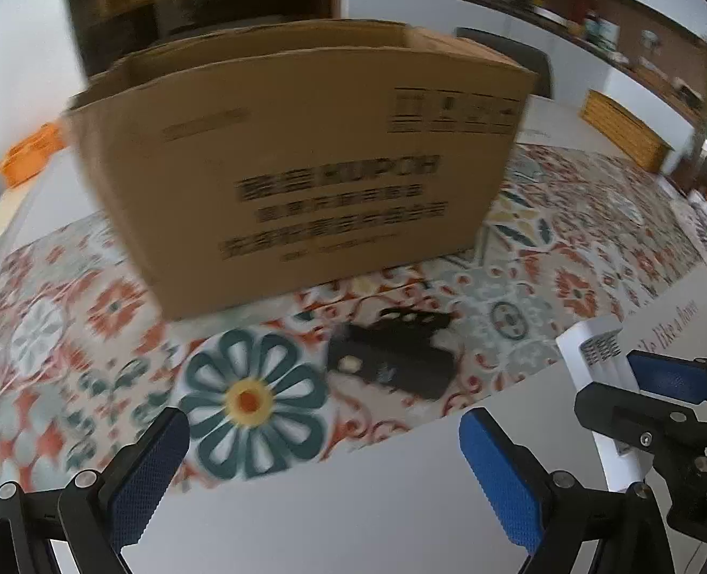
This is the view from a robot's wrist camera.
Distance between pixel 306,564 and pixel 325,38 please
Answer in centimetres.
35.0 centimetres
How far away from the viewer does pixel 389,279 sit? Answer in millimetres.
235 millimetres
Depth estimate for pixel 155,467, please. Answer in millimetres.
70 millimetres
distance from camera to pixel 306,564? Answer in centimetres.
12.0 centimetres
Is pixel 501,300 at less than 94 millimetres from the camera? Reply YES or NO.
NO
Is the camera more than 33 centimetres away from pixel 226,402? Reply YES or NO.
NO
